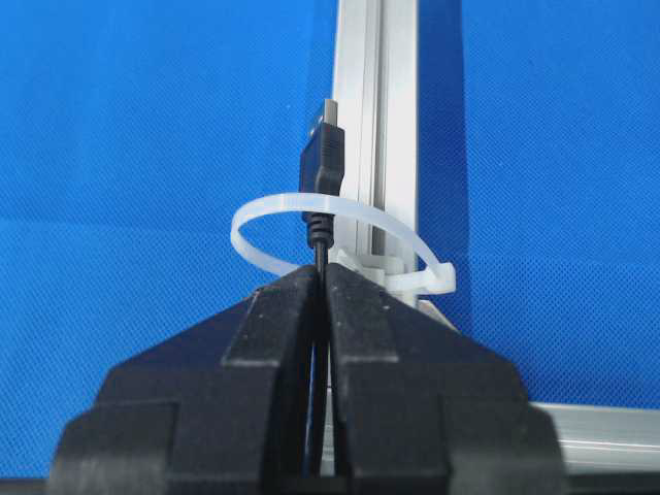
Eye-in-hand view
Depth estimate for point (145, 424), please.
approx. 2.7 in
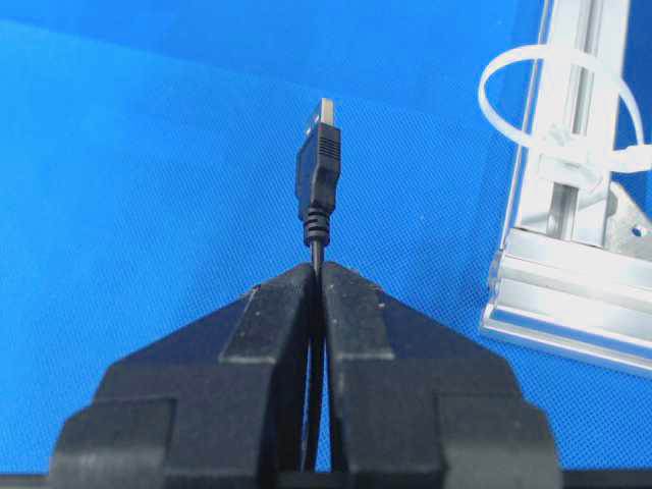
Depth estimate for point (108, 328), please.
approx. 9.1 in
